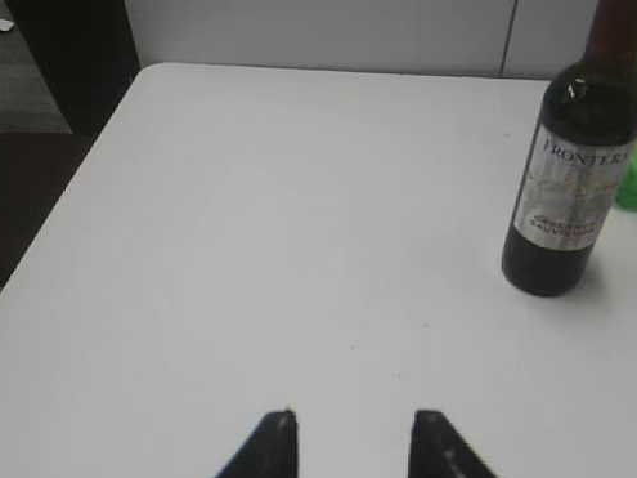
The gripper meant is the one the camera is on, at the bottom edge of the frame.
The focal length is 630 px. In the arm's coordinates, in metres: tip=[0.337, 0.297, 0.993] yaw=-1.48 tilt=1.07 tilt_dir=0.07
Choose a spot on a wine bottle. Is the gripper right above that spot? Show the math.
Wine bottle: pixel (593, 106)
Where the gripper would land: below the picture
Gap right in the picture ≈ 0.135 m
Gap up in the picture ≈ 0.251 m
Picture right, in the arm's axes = (cos(yaw), sin(yaw)) = (cos(-1.48), sin(-1.48)) = (0.091, -0.996)
Picture up, in the arm's axes = (-sin(yaw), cos(yaw)) = (0.996, 0.091)
Move = gap right · picture right + gap up · picture up = 0.135 · (0.091, -0.996) + 0.251 · (0.996, 0.091) = (0.262, -0.112) m
New position = tip + move = (0.337, 0.297) + (0.262, -0.112) = (0.599, 0.185) m
Distance to move = √(0.262² + (-0.112)²) = 0.285 m
Lined up (within 0.02 m)? 0.285 ≥ 0.02, so no
